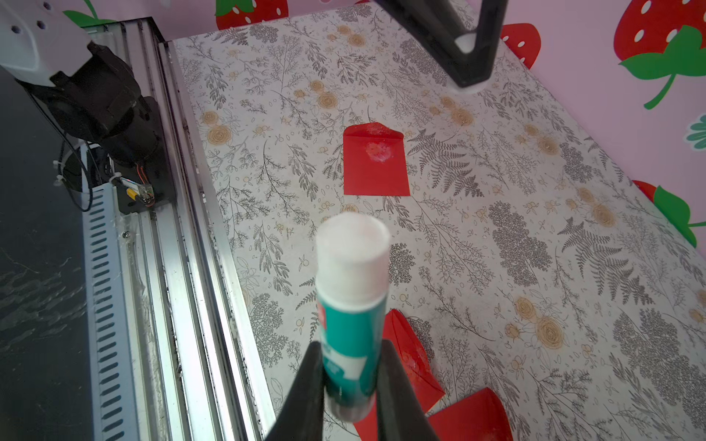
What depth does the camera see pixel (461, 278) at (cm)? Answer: 34.9
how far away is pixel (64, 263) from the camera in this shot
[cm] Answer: 29.7
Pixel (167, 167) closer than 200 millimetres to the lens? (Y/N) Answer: N
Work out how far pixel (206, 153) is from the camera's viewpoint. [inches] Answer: 15.3
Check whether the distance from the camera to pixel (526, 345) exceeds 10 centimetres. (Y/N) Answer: Y
